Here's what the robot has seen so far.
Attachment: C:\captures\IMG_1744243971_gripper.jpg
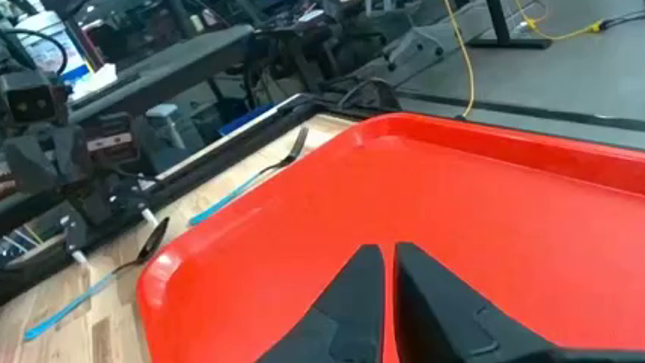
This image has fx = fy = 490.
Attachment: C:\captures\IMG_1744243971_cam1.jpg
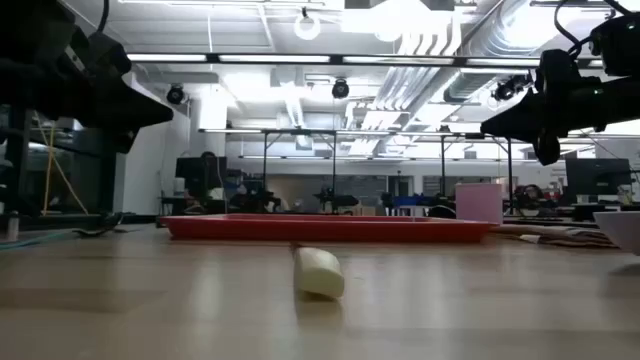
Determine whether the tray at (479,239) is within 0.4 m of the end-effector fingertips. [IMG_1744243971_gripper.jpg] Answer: Yep.
